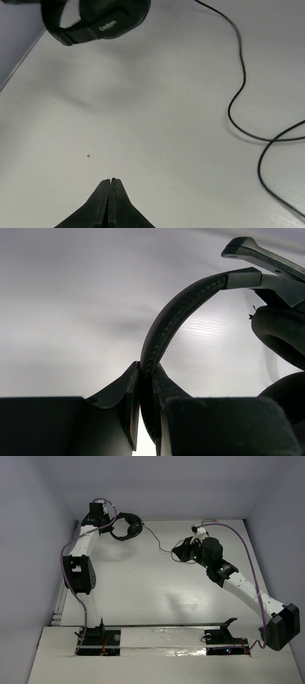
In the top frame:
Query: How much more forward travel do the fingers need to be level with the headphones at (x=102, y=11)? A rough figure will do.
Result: 26cm.
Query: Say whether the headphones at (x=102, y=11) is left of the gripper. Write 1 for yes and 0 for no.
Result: 1
